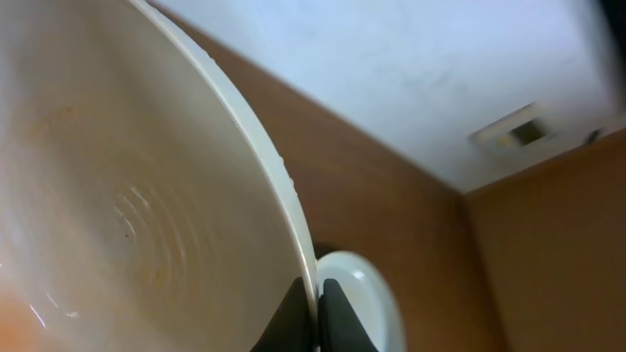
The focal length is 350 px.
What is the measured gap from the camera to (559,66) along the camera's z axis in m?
0.562

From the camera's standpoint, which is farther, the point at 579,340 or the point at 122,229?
the point at 579,340

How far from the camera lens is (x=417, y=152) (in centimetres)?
75.8

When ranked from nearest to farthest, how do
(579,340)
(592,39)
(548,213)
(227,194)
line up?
(227,194) < (592,39) < (579,340) < (548,213)

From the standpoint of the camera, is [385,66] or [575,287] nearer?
[385,66]

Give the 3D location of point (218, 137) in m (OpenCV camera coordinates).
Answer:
(-0.028, -0.011, 0.100)

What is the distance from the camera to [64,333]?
12.4cm

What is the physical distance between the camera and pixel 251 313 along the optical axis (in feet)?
0.369

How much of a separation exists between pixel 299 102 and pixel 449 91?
0.266m

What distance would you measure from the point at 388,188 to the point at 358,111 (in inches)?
6.17

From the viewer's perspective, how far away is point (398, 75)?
1.865 ft

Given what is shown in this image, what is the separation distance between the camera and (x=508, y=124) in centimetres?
68.0

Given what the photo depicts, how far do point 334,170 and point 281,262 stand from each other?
465 millimetres

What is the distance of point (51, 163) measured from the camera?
0.123 metres

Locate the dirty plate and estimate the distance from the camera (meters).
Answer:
[137,192], 0.119 meters

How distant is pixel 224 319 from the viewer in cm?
11.7

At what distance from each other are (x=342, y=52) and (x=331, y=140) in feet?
0.484

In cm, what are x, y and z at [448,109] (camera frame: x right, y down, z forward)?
(25.5, -12.5, 64.3)
